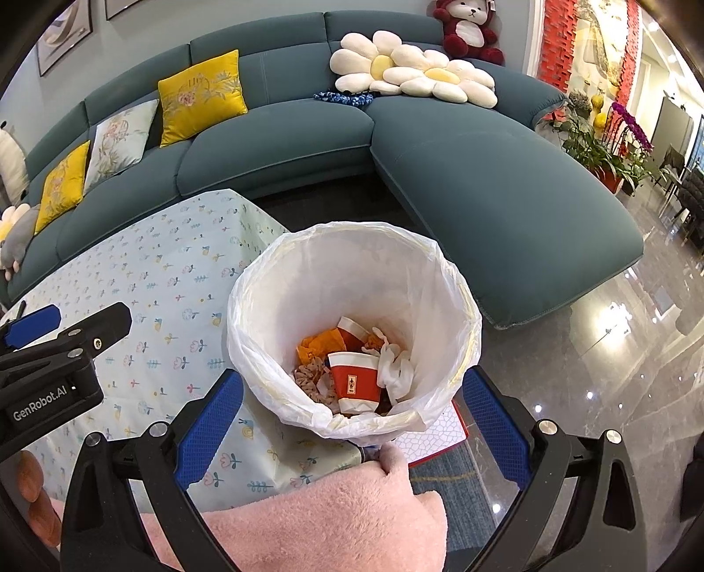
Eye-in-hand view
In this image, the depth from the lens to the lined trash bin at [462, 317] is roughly 27.1 cm.
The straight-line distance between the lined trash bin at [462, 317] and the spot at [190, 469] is 26.9 cm.
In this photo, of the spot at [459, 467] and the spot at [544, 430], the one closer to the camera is the spot at [544, 430].
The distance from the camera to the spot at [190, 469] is 6.1 cm.
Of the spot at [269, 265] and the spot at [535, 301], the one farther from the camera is the spot at [535, 301].
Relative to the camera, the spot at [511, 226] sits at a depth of 44.0 cm.
